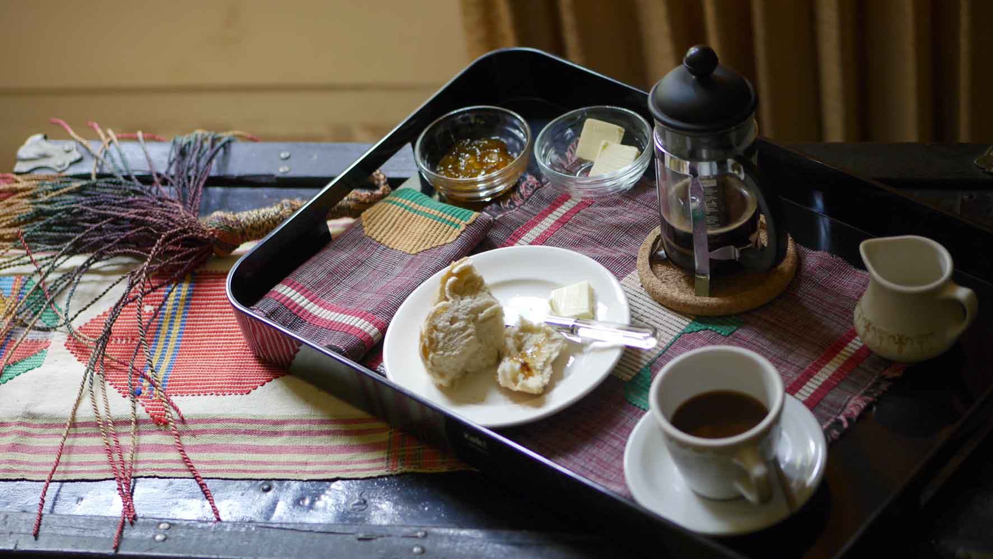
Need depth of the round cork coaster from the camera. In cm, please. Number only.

110.9

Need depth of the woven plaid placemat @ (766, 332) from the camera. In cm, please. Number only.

108.6

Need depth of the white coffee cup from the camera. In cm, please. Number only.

91.6

